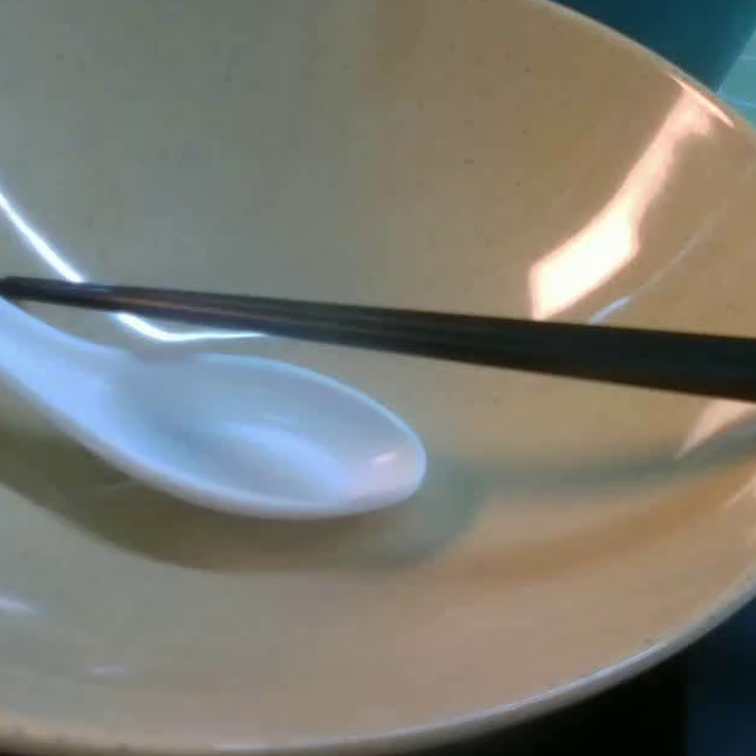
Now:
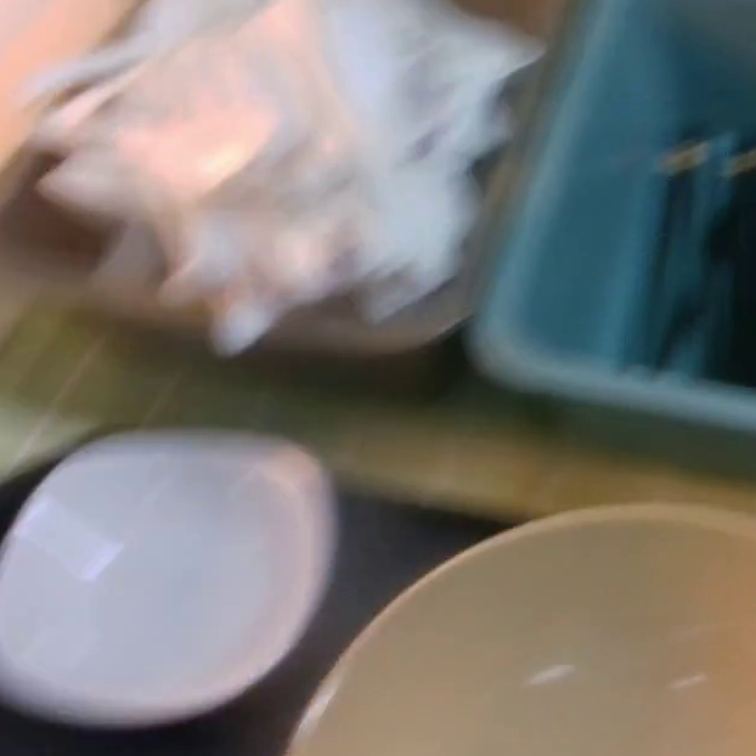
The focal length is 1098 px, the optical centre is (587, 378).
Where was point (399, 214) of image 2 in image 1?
out of view
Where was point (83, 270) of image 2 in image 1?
out of view
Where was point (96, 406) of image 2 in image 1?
out of view
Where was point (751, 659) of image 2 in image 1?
[420, 124]
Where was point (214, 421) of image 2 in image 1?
out of view
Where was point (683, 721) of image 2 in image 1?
[319, 223]
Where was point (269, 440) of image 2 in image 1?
out of view
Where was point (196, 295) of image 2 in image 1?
out of view
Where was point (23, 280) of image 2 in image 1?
out of view
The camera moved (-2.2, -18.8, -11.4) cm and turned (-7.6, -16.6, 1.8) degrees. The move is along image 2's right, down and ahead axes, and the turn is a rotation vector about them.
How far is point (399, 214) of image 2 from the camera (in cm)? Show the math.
Same point in image 1: out of view, so can't triangulate
Depth by eye ≈ 40.9 cm
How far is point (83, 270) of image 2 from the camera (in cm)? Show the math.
Same point in image 1: out of view, so can't triangulate
Depth by eye ≈ 44.9 cm
